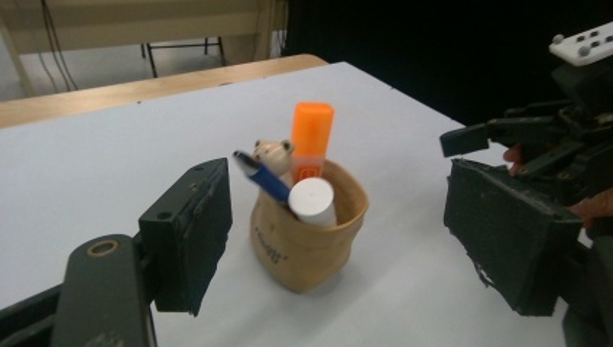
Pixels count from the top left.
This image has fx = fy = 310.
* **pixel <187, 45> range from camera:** 87 inches
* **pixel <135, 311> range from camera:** 2 inches
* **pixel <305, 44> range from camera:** 59 inches
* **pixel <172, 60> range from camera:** 82 inches
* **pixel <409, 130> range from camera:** 18 inches
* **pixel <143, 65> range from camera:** 76 inches
